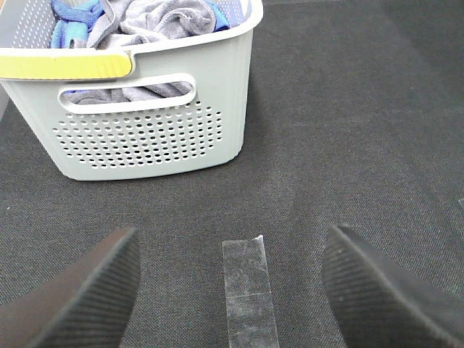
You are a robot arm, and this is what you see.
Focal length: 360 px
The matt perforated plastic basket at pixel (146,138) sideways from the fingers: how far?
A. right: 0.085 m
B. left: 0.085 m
B
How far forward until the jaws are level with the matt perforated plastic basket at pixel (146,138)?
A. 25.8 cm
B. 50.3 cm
A
